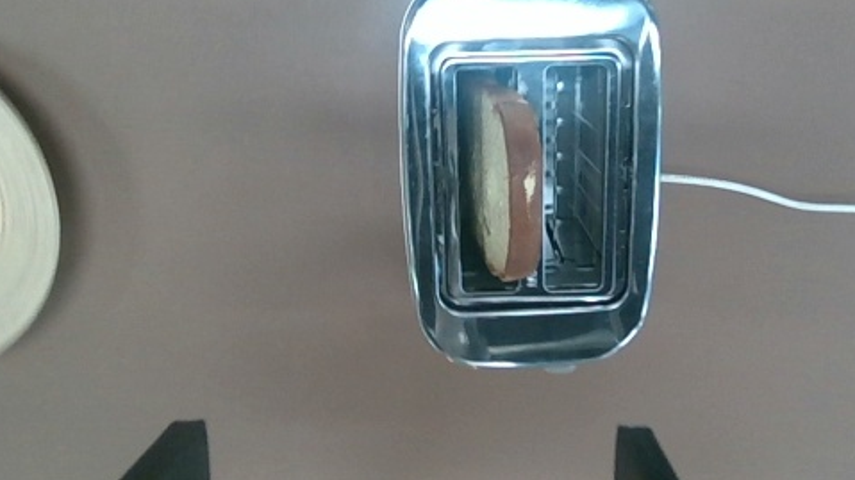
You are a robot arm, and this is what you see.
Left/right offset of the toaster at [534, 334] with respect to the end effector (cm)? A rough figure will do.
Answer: Right 6 centimeters
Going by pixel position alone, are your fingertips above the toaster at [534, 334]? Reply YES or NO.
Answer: NO
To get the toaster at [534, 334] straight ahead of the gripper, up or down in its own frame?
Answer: Down
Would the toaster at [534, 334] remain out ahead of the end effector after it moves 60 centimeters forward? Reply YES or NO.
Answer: NO
